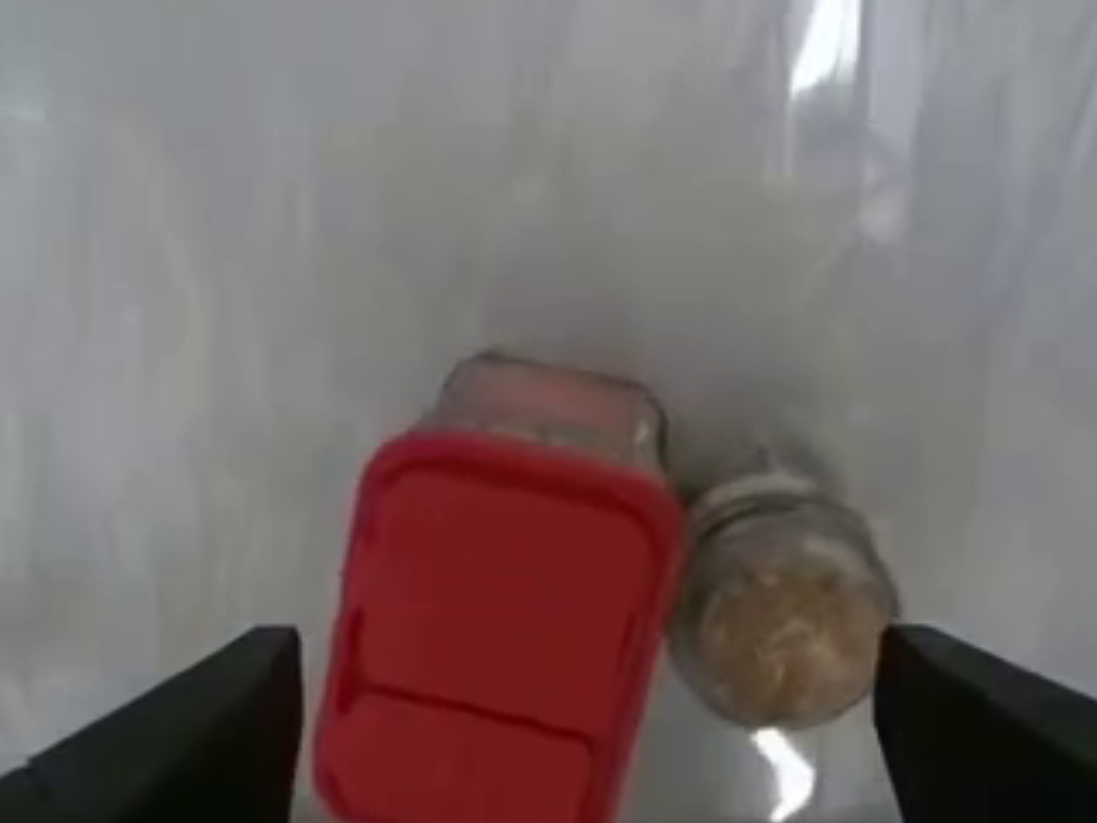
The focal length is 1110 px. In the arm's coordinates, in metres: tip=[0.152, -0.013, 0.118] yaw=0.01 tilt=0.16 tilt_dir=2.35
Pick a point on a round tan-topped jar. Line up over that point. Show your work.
Round tan-topped jar: pixel (779, 594)
Spot straight below the gripper: (603, 567)
Error right in the image: about 0.027 m
Error up in the image: about -0.016 m
Image right, in the arm's axes = (cos(yaw), sin(yaw)) = (cos(0.01), sin(0.01)) = (1.000, 0.010)
Image up, in the arm's axes = (-sin(yaw), cos(yaw)) = (-0.010, 1.000)
Move = error right * image right + error up * image up = 0.027 * (1.000, 0.010) + (-0.016) * (-0.010, 1.000) = (0.027, -0.016) m
Target = tip + move = (0.152, -0.013) + (0.027, -0.016) = (0.179, -0.029) m
Distance to move = sqrt(0.027^2 + (-0.016)^2) = 0.031 m
Lined up to begin with (within 0.02 m)? 0.031 >= 0.02, so no
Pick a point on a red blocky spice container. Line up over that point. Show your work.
Red blocky spice container: pixel (491, 646)
Spot straight below the gripper: (603, 567)
Error right in the image: about -0.015 m
Error up in the image: about -0.011 m
Image right, in the arm's axes = (cos(yaw), sin(yaw)) = (cos(0.01), sin(0.01)) = (1.000, 0.010)
Image up, in the arm's axes = (-sin(yaw), cos(yaw)) = (-0.010, 1.000)
Move = error right * image right + error up * image up = -0.015 * (1.000, 0.010) + (-0.011) * (-0.010, 1.000) = (-0.015, -0.011) m
Target = tip + move = (0.152, -0.013) + (-0.015, -0.011) = (0.137, -0.024) m
Distance to move = sqrt((-0.015)^2 + (-0.011)^2) = 0.019 m
Lined up to begin with (within 0.02 m)? 0.019 < 0.02, so yes
